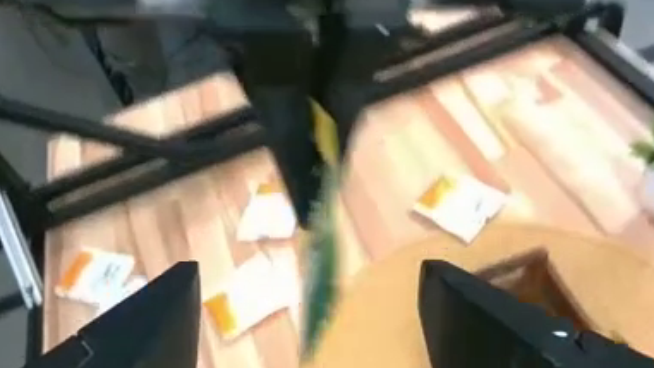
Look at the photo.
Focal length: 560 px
- Advance the TCP 5 in along its approach direction: would it remain short of the held sachet seen at [318, 234]? Answer yes or no.
- No.
